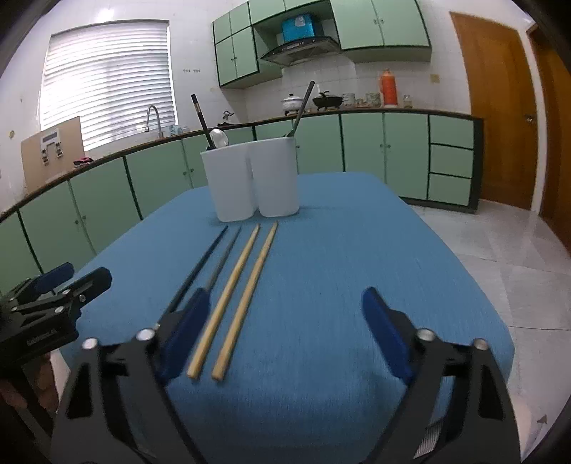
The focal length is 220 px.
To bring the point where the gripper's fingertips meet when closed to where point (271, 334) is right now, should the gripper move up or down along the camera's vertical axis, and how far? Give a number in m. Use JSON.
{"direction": "down", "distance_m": 0.039}

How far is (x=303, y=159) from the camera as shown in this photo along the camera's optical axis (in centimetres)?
196.1

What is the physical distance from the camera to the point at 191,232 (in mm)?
341

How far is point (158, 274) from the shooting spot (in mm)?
238

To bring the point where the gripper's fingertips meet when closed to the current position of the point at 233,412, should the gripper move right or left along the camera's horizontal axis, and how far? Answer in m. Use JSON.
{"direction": "left", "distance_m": 0.034}

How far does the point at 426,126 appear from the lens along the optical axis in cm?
123.5

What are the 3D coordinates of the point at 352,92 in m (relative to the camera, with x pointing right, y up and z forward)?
(0.665, 1.454, 1.836)

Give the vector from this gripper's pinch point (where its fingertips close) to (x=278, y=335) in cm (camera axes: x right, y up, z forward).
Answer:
(-0.8, -3.8, 2.2)

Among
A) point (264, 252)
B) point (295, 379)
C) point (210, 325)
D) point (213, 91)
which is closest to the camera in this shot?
point (295, 379)

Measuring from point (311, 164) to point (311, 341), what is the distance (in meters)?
1.946

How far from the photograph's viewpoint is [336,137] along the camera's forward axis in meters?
1.687

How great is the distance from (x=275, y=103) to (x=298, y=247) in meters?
2.642

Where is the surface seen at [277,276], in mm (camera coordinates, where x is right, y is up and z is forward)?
(-10, -41, 215)

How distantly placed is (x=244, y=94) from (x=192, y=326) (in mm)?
3110

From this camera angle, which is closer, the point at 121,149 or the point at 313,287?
the point at 313,287

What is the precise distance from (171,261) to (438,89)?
2.372 meters

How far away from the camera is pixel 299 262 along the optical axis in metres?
0.232

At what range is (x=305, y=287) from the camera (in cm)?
19.5

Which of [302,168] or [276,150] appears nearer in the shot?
[276,150]

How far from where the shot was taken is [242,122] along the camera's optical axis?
2.566 meters

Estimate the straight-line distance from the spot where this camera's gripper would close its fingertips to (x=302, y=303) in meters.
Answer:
0.054

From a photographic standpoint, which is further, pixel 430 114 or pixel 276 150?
pixel 430 114

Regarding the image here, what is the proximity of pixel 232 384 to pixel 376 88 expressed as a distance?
238.8 cm

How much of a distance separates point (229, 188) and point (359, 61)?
222.6 cm

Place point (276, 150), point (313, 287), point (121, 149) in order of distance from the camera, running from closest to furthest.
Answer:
point (313, 287) < point (276, 150) < point (121, 149)

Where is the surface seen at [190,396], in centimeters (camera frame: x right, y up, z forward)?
(-6.5, -10.9, 10.6)

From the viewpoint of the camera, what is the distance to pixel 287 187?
1.090 feet
